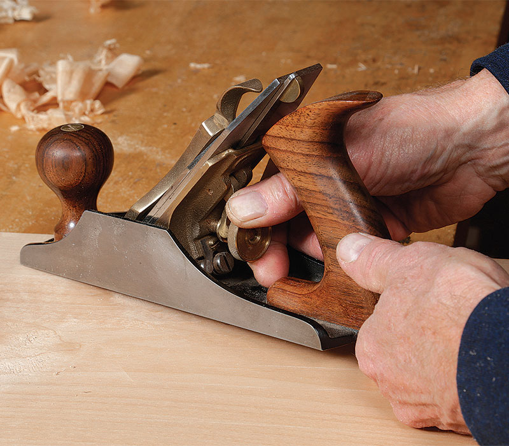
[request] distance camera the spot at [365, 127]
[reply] 50.8 centimetres.
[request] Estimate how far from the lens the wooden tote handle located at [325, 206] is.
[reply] 46.3 centimetres.
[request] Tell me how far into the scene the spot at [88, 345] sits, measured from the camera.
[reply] 48.2 centimetres.
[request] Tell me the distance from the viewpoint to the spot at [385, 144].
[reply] 50.8 centimetres.
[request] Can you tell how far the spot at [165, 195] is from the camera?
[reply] 49.4 centimetres.
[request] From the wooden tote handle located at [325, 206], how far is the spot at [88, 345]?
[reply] 13.8 centimetres.
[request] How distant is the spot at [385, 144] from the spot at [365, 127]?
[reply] 1.4 centimetres.
